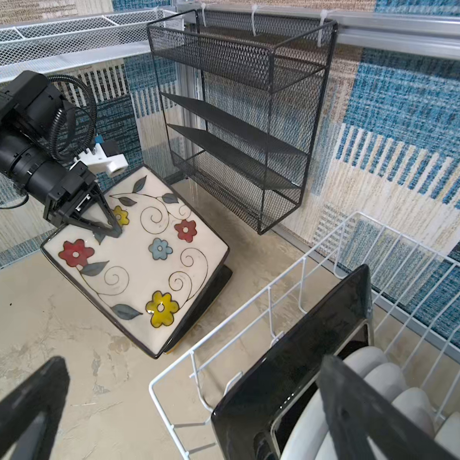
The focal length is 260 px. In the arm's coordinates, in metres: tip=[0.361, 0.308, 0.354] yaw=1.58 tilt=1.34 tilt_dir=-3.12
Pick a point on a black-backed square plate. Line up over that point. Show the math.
Black-backed square plate: pixel (300, 370)
Where the gripper would land: below the picture
Error right in the picture ≈ 0.083 m
Error up in the picture ≈ 0.056 m
Picture right, in the arm's axes = (cos(yaw), sin(yaw)) = (cos(1.58), sin(1.58)) = (-0.009, 1.000)
Picture up, in the arm's axes = (-sin(yaw), cos(yaw)) = (-1.000, -0.009)
Move = error right × picture right + error up × picture up = 0.083 × (-0.009, 1.000) + 0.056 × (-1.000, -0.009) = (-0.057, 0.082) m
Goal = tip + move = (0.361, 0.308) + (-0.057, 0.082) = (0.304, 0.390) m
Distance to move = √((-0.057)² + 0.082²) = 0.100 m
Lined up before moving (within 0.02 m)? 0.100 ≥ 0.02, so no
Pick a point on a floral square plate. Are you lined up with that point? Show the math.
Floral square plate: pixel (149, 270)
Where the gripper would land: below the picture
Error right in the picture ≈ -0.082 m
Error up in the picture ≈ 0.227 m
Picture right, in the arm's axes = (cos(yaw), sin(yaw)) = (cos(1.58), sin(1.58)) = (-0.009, 1.000)
Picture up, in the arm's axes = (-sin(yaw), cos(yaw)) = (-1.000, -0.009)
Move = error right × picture right + error up × picture up = -0.082 × (-0.009, 1.000) + 0.227 × (-1.000, -0.009) = (-0.226, -0.084) m
Goal = tip + move = (0.361, 0.308) + (-0.226, -0.084) = (0.135, 0.224) m
Distance to move = √((-0.226)² + (-0.084)²) = 0.241 m
Lined up (within 0.02 m)? 0.241 ≥ 0.02, so no
